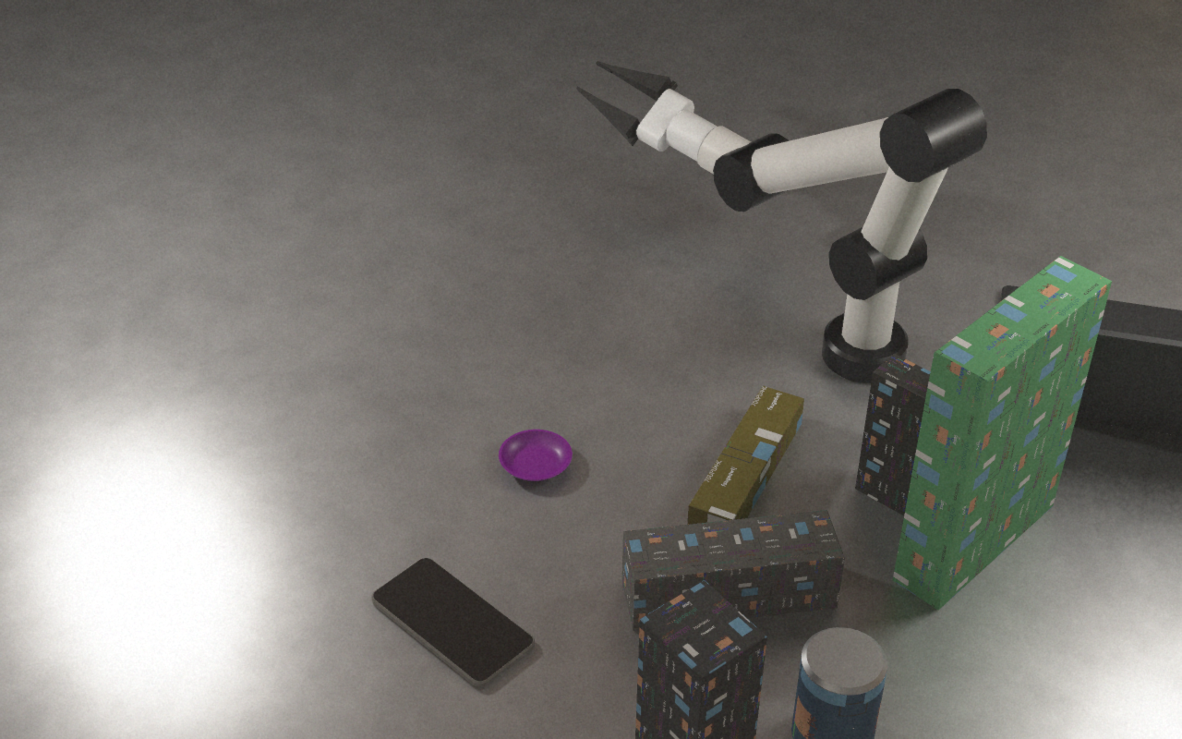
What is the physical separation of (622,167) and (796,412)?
0.554 metres

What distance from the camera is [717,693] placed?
1342 mm

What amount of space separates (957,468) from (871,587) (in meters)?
0.193

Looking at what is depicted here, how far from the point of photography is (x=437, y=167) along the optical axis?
2.206m

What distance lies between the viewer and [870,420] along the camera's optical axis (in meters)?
1.685

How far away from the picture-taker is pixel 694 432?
1818 mm

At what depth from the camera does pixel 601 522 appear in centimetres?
171.4

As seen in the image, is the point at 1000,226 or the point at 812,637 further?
the point at 1000,226

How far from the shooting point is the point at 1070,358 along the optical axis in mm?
1561

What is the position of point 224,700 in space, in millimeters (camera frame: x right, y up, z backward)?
(-337, -304, -1537)

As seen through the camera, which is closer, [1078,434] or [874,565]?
[874,565]

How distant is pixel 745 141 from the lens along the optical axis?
2.015m

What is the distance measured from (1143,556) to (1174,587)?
4.5 centimetres

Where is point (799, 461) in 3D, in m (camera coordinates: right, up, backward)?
(0.222, -0.098, -1.784)

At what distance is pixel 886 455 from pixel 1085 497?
22.8cm

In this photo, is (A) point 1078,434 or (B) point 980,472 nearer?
(B) point 980,472

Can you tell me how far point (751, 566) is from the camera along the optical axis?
1.571 metres
